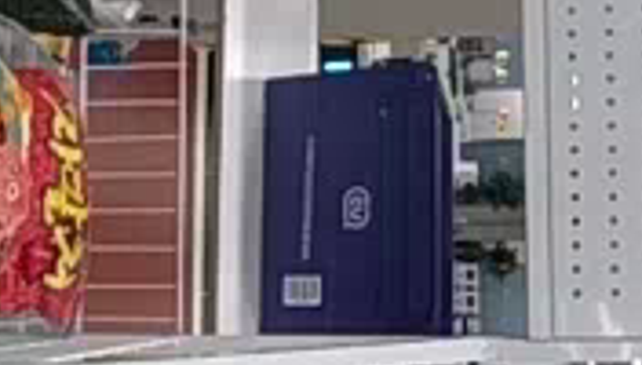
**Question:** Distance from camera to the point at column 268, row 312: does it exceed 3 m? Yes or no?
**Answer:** no

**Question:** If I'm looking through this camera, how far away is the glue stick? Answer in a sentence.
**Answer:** I can't spot any glue stick.

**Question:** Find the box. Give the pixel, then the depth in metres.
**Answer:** column 359, row 191, 1.42 m

